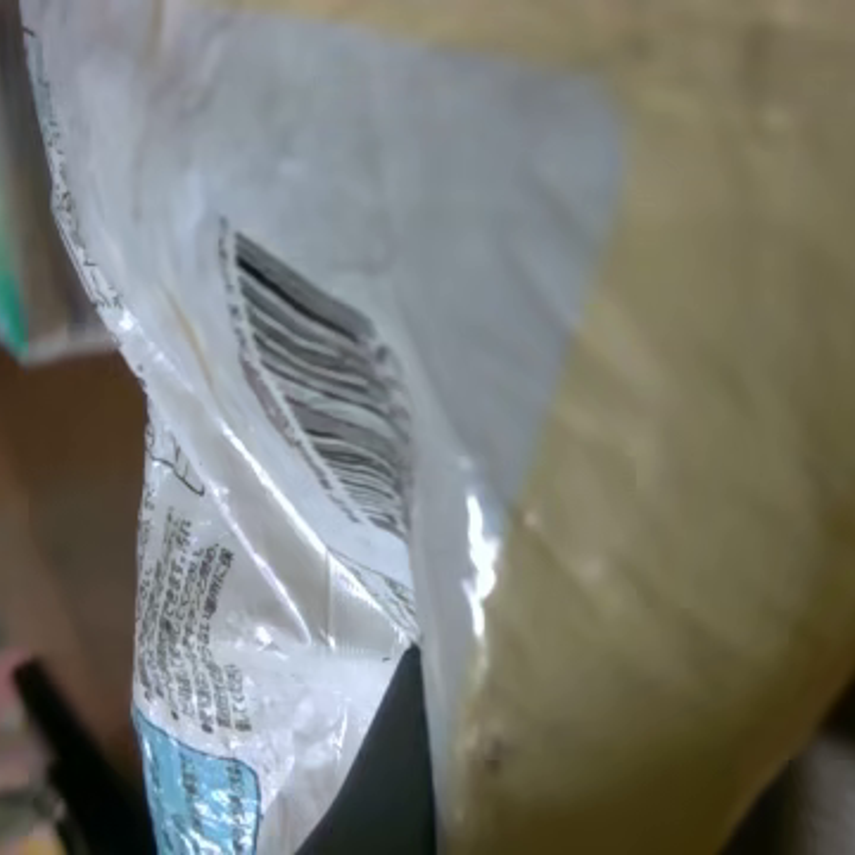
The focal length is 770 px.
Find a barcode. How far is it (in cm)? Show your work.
Pixel: (324, 355)
Opposite edges: (260, 248), (408, 497)
Size in pixels = sqrt((408 - 260)^2 + (497 - 248)^2) = 290 px
Real size: about 3.3 cm
Depth = focal length * real size / size in pixels = 770 * 3.3 / 290 = 8.8 cm
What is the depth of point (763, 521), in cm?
6.6
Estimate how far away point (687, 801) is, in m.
0.07
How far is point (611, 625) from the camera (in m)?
0.07
